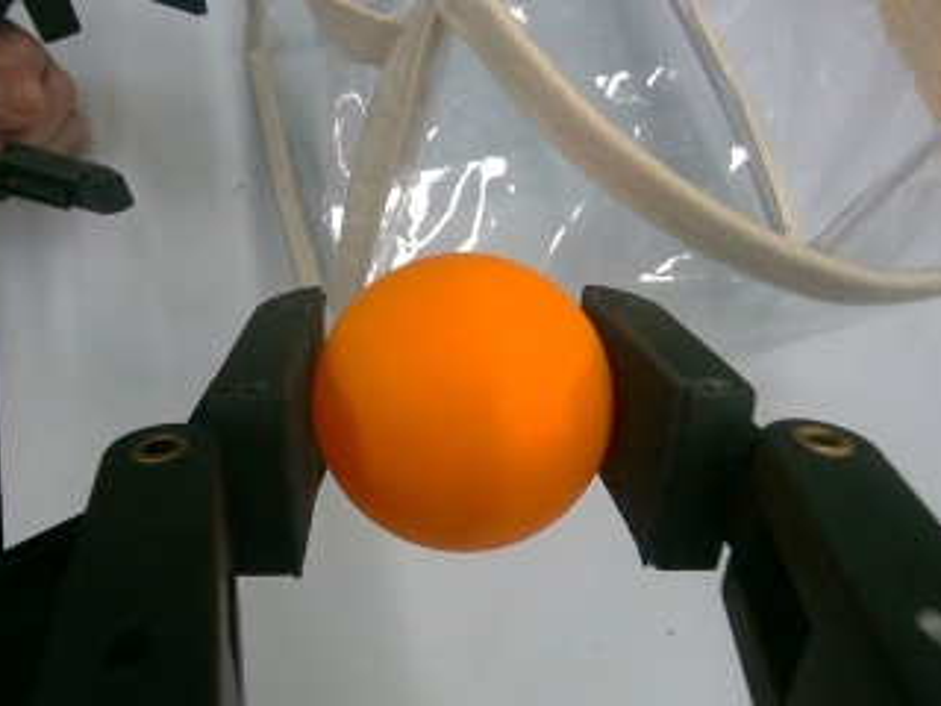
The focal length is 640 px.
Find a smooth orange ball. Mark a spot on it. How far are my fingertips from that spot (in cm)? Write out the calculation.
Where the fingertips would meet: pixel (458, 389), depth ≈ 11.2 cm
Smooth orange ball: pixel (463, 380), depth ≈ 8.5 cm
Ahead = object depth - fingertip depth = 8.5 - 11.2 = -2.7 cm
Right of the fingertips ≈ -0.2 cm
Down from the fingertips ≈ -0.3 cm
Total distance = √(ahead² + right² + down²) = √((-2.7)² + (-0.2)² + (-0.3)²) = 2.7 cm
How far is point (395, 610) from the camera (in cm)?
27.8
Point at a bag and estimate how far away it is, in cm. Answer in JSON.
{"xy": [748, 160], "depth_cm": 32.9}
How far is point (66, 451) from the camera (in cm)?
30.0
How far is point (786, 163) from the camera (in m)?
0.325
